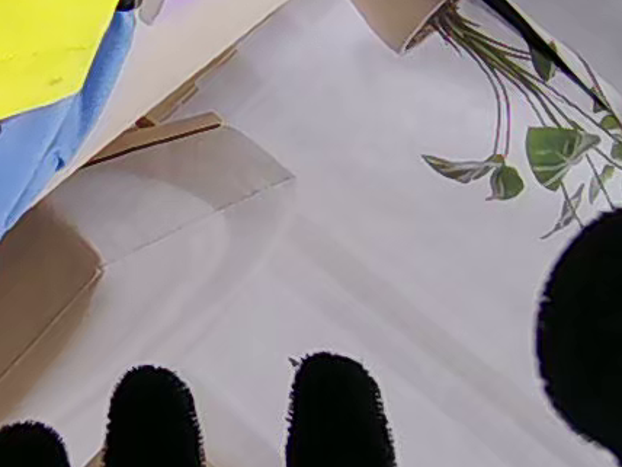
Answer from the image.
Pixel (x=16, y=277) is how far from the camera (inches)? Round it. approximately 24 inches
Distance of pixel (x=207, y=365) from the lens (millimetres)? approximately 654 millimetres
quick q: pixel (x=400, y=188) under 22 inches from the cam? no
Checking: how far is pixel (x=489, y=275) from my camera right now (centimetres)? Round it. approximately 89 centimetres
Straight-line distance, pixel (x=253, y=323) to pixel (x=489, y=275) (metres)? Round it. approximately 0.30 metres
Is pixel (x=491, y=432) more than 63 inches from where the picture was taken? no
